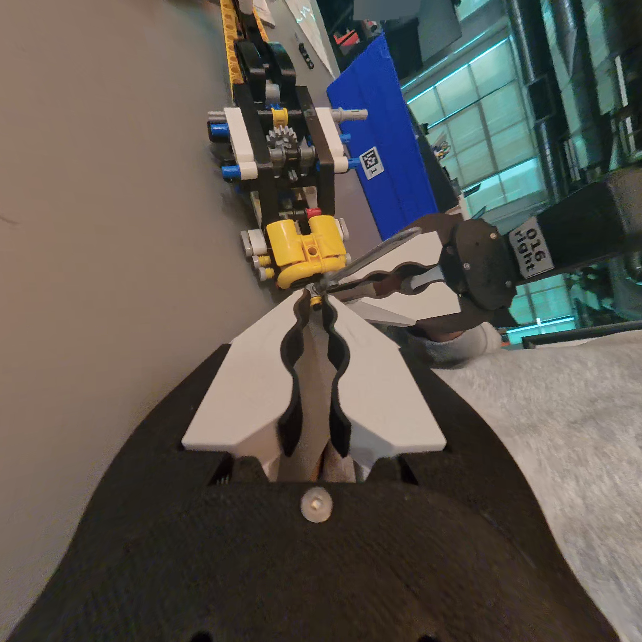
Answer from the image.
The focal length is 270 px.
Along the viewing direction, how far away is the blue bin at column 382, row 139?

Estimated at 432 mm.

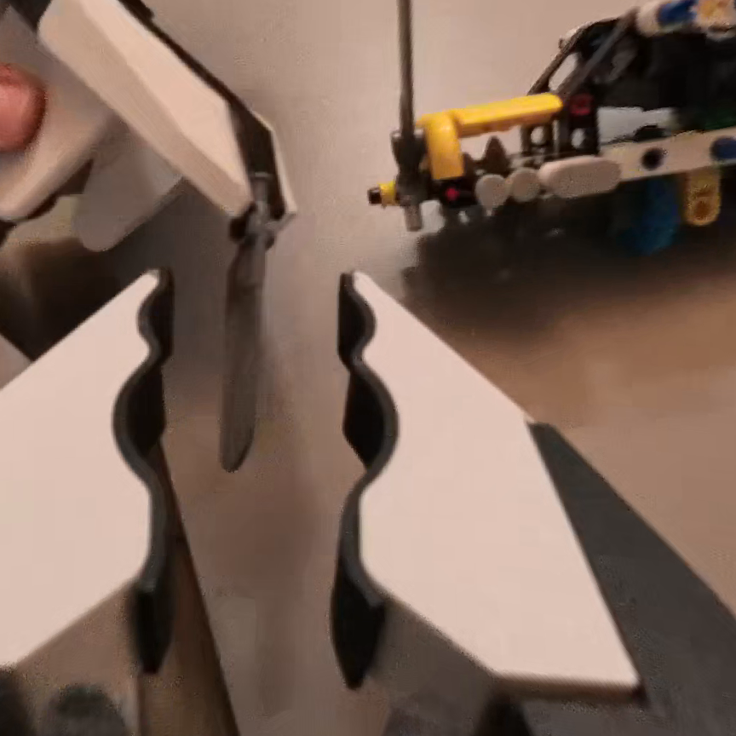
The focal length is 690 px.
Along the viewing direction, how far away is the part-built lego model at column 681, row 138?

Estimated at 177 mm.

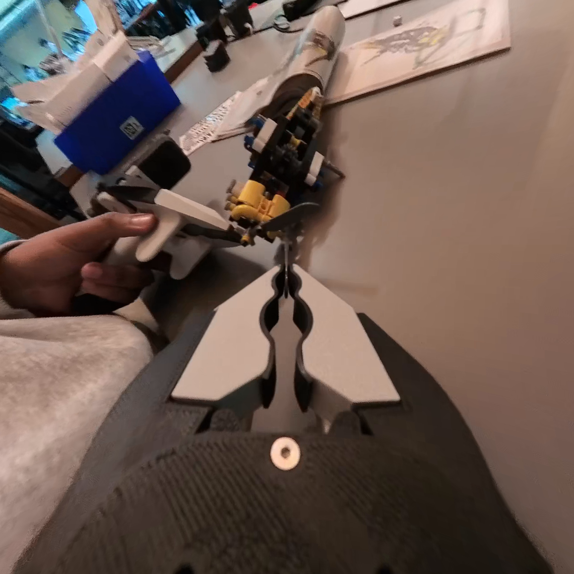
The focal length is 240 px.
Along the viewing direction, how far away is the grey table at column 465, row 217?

Estimated at 157 mm.

